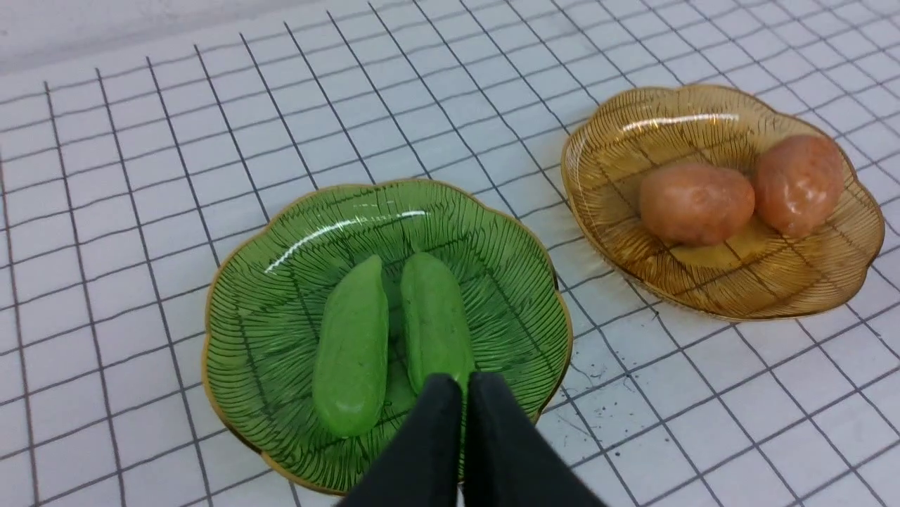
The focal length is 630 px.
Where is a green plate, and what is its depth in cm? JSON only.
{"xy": [395, 219], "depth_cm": 48.8}
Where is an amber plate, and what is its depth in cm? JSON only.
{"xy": [761, 277], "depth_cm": 49.9}
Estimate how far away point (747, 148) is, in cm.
57.0
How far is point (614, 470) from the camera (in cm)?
41.0
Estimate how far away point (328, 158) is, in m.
0.560
